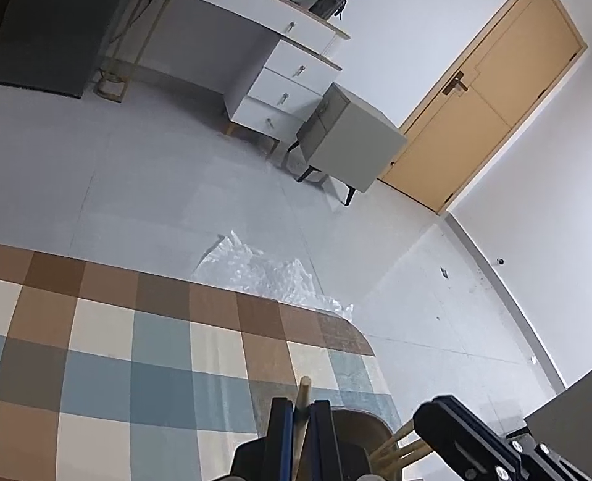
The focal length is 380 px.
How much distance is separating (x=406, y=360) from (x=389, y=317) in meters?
0.201

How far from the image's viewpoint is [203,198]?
4.257 feet

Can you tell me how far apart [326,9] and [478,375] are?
1.940 metres

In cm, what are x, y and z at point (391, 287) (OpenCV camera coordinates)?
(40.3, 19.2, 157.6)

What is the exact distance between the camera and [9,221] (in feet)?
2.476

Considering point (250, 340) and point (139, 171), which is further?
point (139, 171)

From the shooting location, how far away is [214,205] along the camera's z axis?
1298mm

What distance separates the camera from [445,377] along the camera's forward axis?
1284 millimetres

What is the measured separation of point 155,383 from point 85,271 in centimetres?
14.8

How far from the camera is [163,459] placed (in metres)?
0.263

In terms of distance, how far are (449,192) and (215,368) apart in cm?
308.5

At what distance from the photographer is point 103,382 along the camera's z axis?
0.287m

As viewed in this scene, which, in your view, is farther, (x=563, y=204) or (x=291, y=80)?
(x=563, y=204)

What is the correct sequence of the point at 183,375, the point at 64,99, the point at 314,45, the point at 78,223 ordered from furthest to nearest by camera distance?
the point at 314,45, the point at 64,99, the point at 78,223, the point at 183,375

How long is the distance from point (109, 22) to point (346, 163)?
4.132 feet

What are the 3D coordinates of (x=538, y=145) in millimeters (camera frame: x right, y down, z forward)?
(1934, -876, 2589)

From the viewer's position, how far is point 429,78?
7.537 feet

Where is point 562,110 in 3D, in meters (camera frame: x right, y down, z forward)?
(2.129, -1.194, 2.447)

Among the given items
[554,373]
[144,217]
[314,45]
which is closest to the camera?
[144,217]

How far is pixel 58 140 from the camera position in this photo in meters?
1.105

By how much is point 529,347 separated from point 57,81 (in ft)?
10.247

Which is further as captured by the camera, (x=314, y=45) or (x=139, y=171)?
(x=314, y=45)

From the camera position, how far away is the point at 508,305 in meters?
2.477
